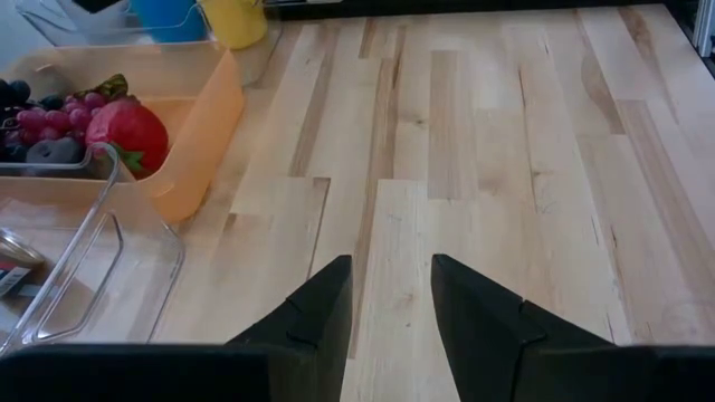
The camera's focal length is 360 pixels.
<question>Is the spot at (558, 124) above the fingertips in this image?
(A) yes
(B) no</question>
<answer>A</answer>
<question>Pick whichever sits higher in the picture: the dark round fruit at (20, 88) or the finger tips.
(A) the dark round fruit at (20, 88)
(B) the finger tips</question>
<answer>A</answer>
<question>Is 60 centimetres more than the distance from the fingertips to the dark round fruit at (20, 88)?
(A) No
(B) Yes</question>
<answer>B</answer>
